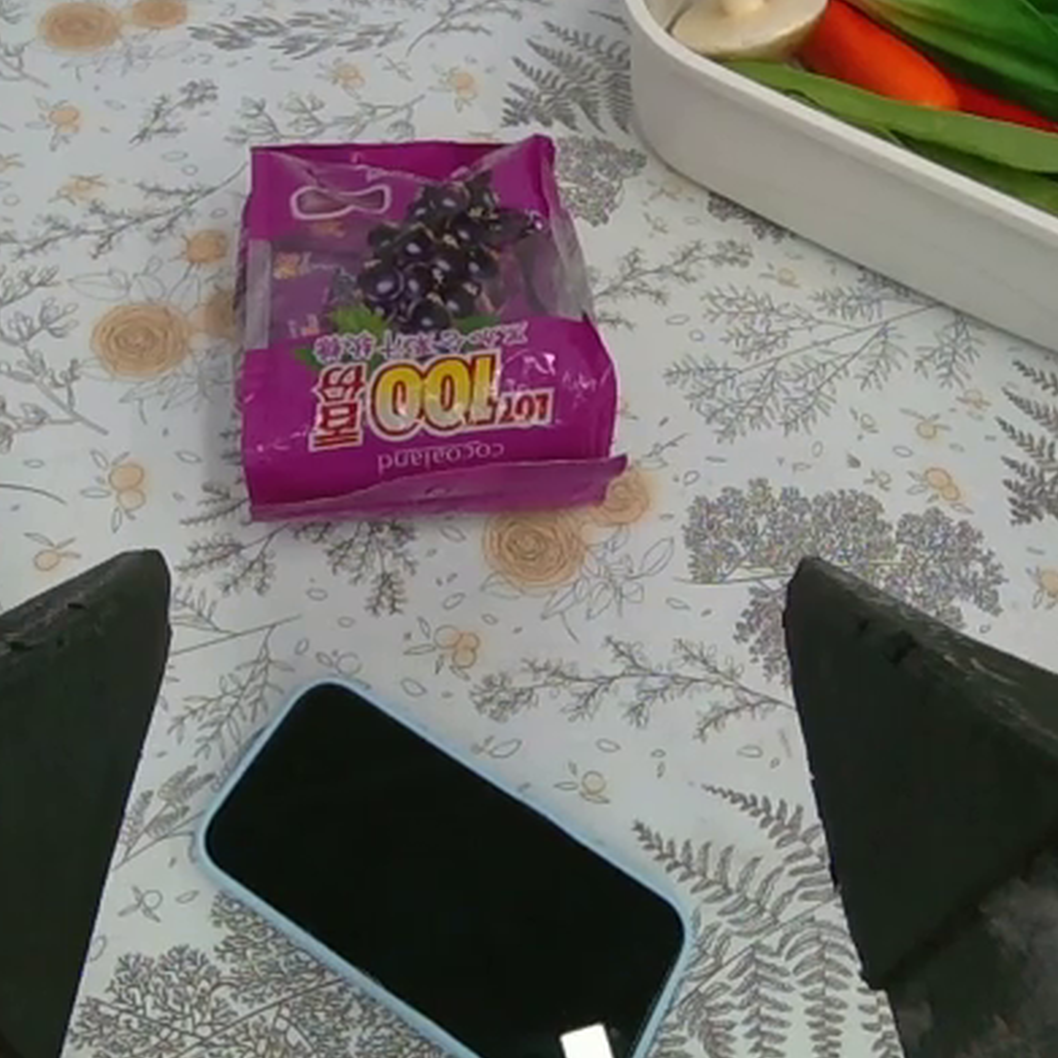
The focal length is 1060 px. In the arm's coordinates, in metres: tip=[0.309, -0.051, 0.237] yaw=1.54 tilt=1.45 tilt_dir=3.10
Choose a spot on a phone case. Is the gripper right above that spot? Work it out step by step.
Phone case: pixel (307, 943)
Where the gripper would land: (404, 884)
Offset right in the image: about -0.028 m
Offset up in the image: about -0.017 m
Image right, in the arm's axes = (cos(yaw), sin(yaw)) = (cos(1.54), sin(1.54)) = (0.031, 1.000)
Image up, in the arm's axes = (-sin(yaw), cos(yaw)) = (-1.000, 0.031)
Move = offset right * image right + offset up * image up = -0.028 * (0.031, 1.000) + (-0.017) * (-1.000, 0.031) = (0.016, -0.029) m
Goal = tip + move = (0.309, -0.051) + (0.016, -0.029) = (0.325, -0.080) m
Length of the move = sqrt(0.016^2 + (-0.029)^2) = 0.033 m
Lined up (within 0.02 m)? 0.033 >= 0.02, so no
